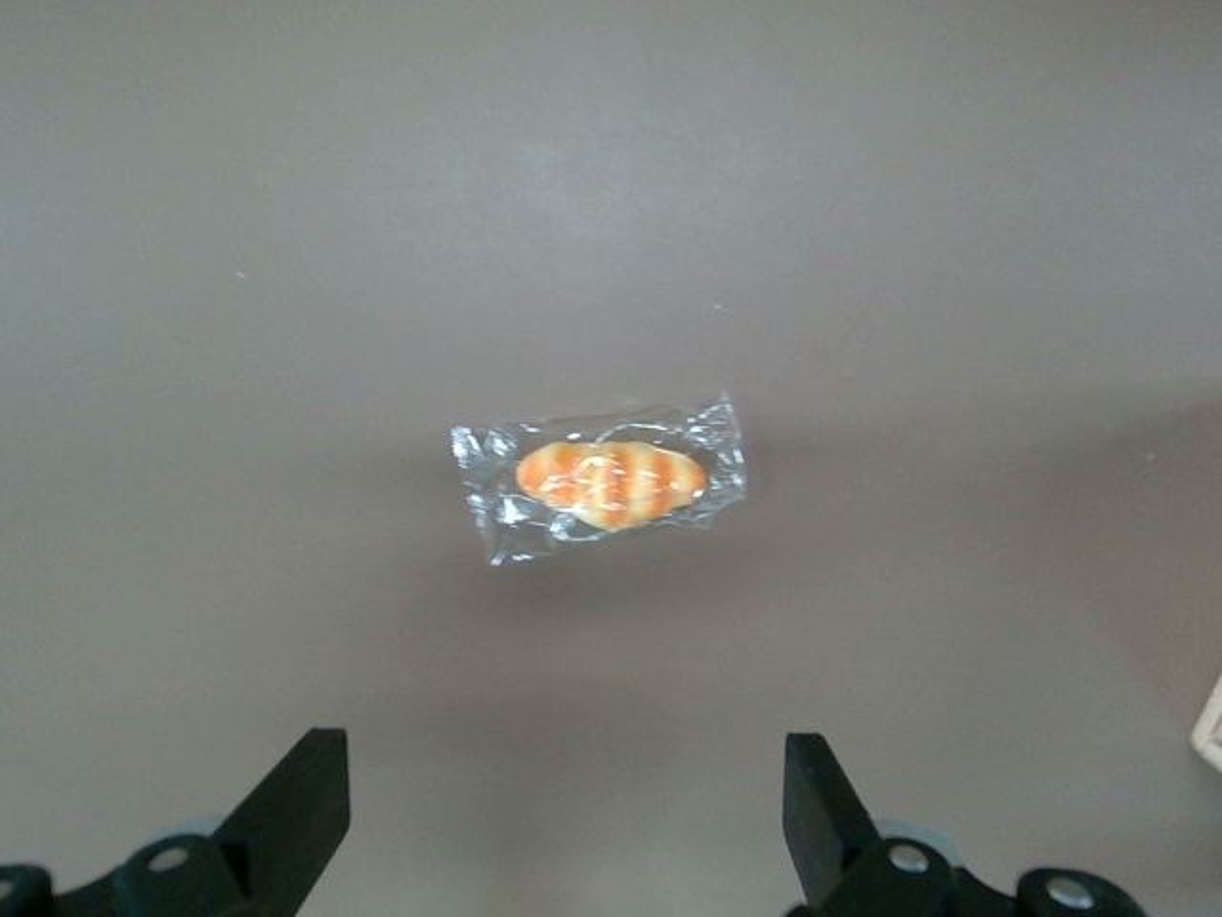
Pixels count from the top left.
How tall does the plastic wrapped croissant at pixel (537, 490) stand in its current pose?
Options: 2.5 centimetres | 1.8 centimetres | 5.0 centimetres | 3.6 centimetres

3.6 centimetres

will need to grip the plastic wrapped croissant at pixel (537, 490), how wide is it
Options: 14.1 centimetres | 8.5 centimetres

8.5 centimetres

